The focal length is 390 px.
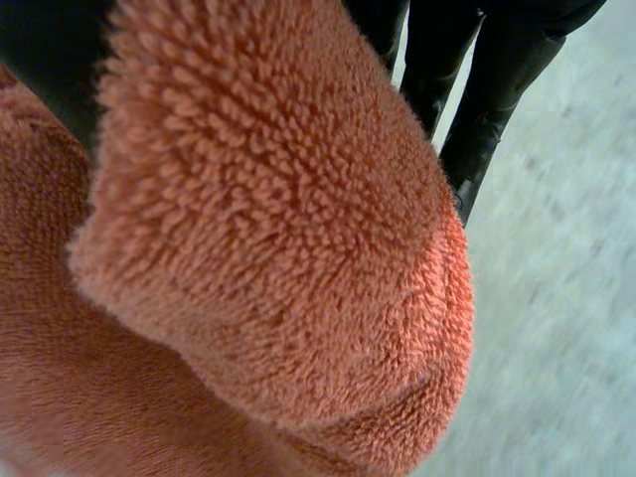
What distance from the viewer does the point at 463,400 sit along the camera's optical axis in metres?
0.465

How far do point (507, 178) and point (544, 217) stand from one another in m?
0.075

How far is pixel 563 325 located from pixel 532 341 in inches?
2.05

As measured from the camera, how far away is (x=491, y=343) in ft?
1.613

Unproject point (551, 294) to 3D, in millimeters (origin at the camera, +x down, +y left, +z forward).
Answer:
(79, -316, 519)

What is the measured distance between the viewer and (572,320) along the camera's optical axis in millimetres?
510

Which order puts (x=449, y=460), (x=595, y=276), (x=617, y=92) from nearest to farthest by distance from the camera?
(x=449, y=460) < (x=595, y=276) < (x=617, y=92)

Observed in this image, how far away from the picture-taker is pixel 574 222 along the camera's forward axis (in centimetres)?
55.8

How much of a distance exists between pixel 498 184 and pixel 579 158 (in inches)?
5.81

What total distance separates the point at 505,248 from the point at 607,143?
0.265 metres

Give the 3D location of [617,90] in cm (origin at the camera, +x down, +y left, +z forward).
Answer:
(-23.8, -49.9, 63.9)

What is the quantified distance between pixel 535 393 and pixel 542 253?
0.184 m

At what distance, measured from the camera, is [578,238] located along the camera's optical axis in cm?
55.0

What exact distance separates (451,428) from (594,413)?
183 mm

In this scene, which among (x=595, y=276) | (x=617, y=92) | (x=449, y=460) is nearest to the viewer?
(x=449, y=460)

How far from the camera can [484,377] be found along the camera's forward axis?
477 millimetres

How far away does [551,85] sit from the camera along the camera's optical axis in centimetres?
63.6

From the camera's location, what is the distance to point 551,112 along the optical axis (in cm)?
61.7

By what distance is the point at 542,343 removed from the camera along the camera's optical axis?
49.7 cm

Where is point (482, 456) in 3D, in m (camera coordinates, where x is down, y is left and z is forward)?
(0.255, -0.193, 0.447)

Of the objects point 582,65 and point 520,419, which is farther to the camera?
point 582,65

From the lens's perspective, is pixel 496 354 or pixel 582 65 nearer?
pixel 496 354

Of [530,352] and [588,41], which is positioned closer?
[530,352]
